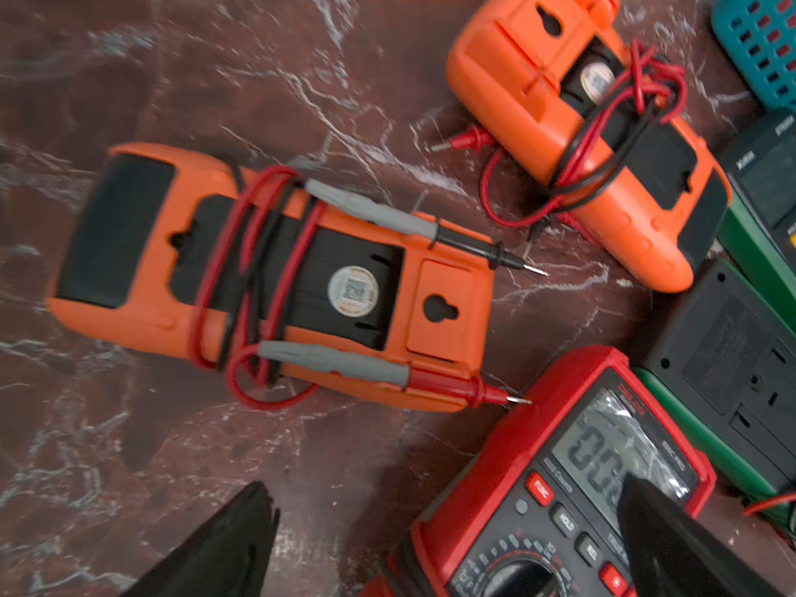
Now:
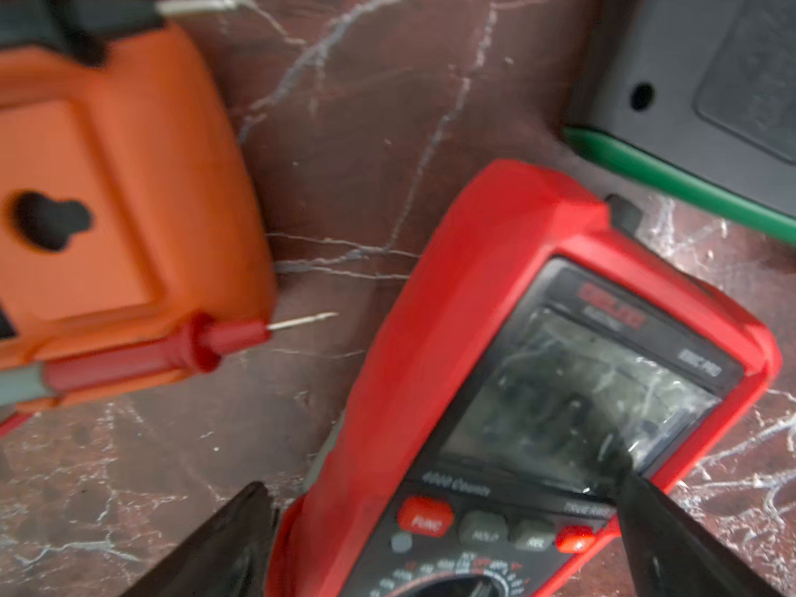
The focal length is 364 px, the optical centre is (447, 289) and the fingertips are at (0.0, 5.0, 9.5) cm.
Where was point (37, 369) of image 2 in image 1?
[408, 368]
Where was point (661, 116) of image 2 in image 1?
[671, 373]
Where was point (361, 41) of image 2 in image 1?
[543, 296]
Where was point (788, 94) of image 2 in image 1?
[715, 384]
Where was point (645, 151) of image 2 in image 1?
[665, 385]
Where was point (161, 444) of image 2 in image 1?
[295, 483]
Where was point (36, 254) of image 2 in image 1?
[426, 319]
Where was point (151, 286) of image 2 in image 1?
[462, 354]
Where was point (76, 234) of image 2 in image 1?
[447, 318]
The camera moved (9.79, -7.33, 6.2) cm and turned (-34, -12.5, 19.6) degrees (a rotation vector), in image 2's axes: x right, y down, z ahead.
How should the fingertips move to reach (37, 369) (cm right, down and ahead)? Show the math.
In image 1: (408, 368)
Lens distortion: small
Without the rotation = (408, 368) rotated by (34, 12.5, -19.6) degrees = (480, 142)
Disparity in x = 480 − 37 = 443 px
Pixels from centre = 480 − 447 = 33 px
Depth = (focal length × move right − pixels from centre × move ahead) / disparity = (364 × 9.79 − 33 × 6.2) / 443 = (3563.56 − 204.6) / 443 = 3358.96 / 443 = 7.6 cm
Right of the camera = (x − centre x) × depth / focal length = (37 − 447) × 7.6 / 364 = -8.6 cm
Down from the camera = (y − centre y) × depth / focal length = (369 − 289) × 7.6 / 364 = 1.7 cm
Offset = (right, down, depth) − fingertips = (-8.6, 1.7, 7.6) − (0.0, 5.0, 9.5) = (-8.6, -3.3, -1.9) cm
Would closing now pinch that exact spot? no
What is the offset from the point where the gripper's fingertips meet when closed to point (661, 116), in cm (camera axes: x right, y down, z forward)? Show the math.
In image 1: (671, 373)
Lens distortion: small
Without the rotation = (671, 373) rotated by (34, 12.5, -19.6) degrees = (817, 17)
Disparity in x = 817 − 661 = 156 px
Pixels from centre = 817 − 447 = 370 px
Depth = (focal length × move right − pixels from centre × move ahead) / disparity = (364 × 9.79 − 370 × 6.2) / 156 = (3563.56 − 2294) / 156 = 1269.56 / 156 = 8.1 cm
Right of the camera ≈ 4.8 cm
Down from the camera ≈ -3.6 cm
Offset = (right, down, depth) − fingertips = (4.8, -3.6, 8.1) − (0.0, 5.0, 9.5) = (4.8, -8.6, -1.4) cm
Would closing now pinch that exact spot? no
